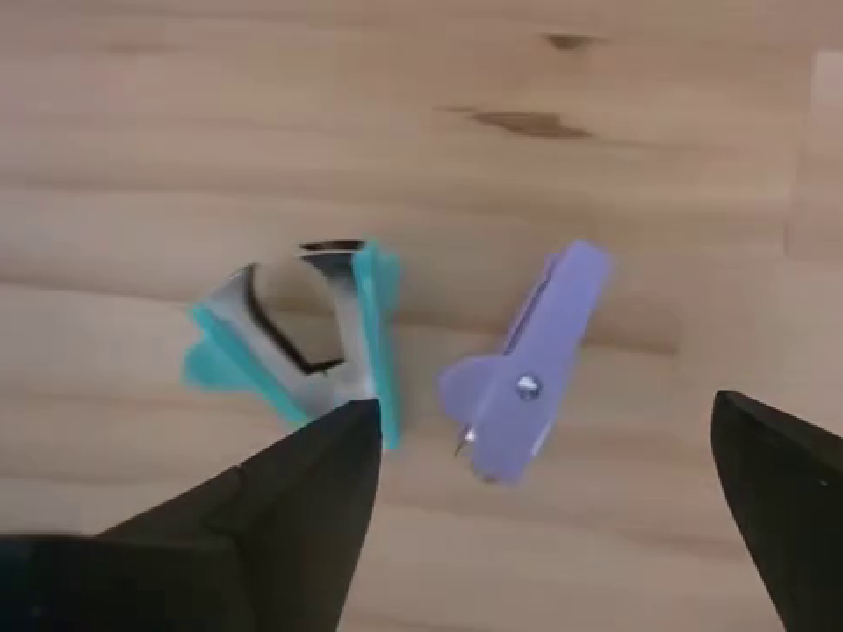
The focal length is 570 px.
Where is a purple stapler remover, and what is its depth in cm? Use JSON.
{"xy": [504, 387], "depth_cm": 10.9}
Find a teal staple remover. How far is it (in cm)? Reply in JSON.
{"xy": [246, 359], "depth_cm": 13.0}
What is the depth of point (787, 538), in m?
0.083
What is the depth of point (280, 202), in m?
0.142
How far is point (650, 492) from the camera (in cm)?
14.9
